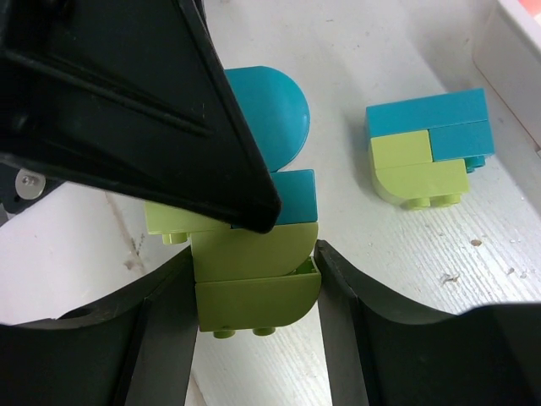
Question: Is the teal block at (461, 107) a place that the teal lego at (273, 103) reaches by moving closer to the camera or farther from the camera?
Answer: farther

Question: To bring the yellow-green block at (235, 254) to the yellow-green lego at (418, 186), should the robot move it toward the left or the right side of the image?
Answer: right

Question: With the teal block at (461, 107) as the goal, is the required motion of the teal lego at (273, 103) to the left or to the right in the image?
Answer: right

Question: to bring the teal lego at (273, 103) to the yellow-green lego at (418, 186), closer to camera or farther from camera?
Answer: farther

